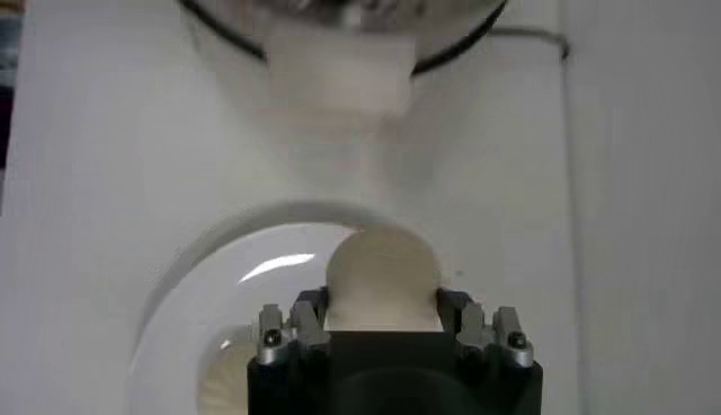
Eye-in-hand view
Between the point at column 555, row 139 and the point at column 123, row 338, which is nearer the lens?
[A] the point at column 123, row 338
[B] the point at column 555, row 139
A
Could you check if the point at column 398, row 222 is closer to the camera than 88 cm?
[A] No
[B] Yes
B
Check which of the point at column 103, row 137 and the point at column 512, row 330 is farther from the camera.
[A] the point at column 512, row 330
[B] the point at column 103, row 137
B
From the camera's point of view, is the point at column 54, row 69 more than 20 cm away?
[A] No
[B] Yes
B
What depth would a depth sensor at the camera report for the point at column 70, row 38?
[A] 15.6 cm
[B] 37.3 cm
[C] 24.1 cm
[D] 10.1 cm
B
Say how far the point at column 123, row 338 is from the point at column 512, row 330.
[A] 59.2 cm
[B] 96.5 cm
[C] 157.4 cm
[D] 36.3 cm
D
